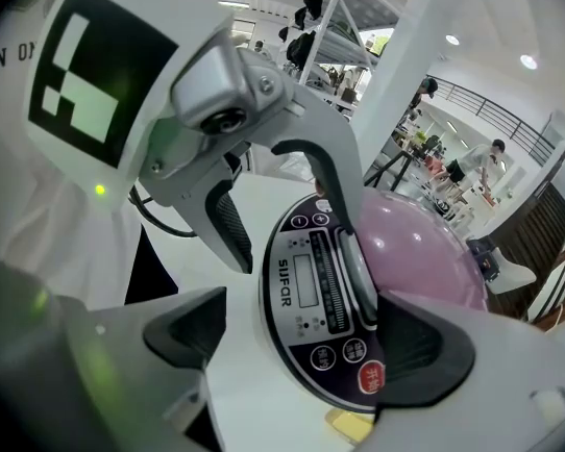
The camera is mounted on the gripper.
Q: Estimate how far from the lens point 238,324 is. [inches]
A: 10.0 inches
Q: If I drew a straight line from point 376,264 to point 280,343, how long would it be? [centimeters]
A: 9.2 centimeters
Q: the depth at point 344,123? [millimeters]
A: 87 millimeters
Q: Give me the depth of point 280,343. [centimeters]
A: 9.1 centimeters
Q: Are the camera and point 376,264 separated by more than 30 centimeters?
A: no
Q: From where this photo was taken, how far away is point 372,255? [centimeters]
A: 11.7 centimeters
